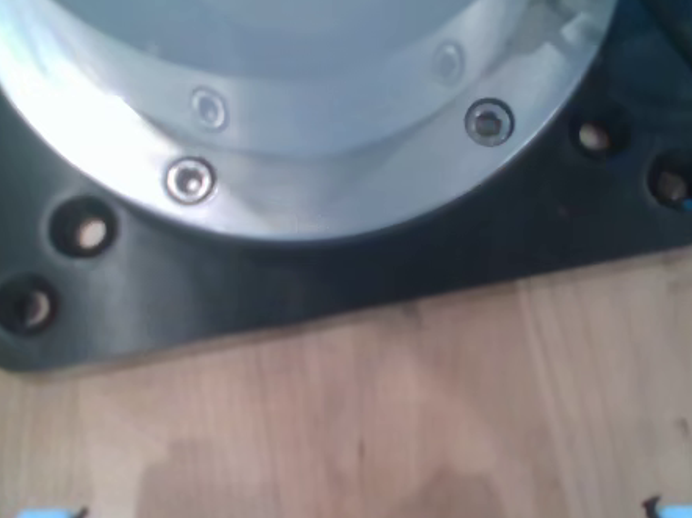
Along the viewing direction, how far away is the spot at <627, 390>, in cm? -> 18 centimeters
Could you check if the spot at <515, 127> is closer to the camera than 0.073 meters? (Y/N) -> N
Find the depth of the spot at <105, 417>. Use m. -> 0.18 meters
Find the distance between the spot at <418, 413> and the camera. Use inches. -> 7 inches
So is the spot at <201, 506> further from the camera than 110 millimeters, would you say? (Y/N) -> Y
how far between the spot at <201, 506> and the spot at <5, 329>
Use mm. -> 48 millimeters
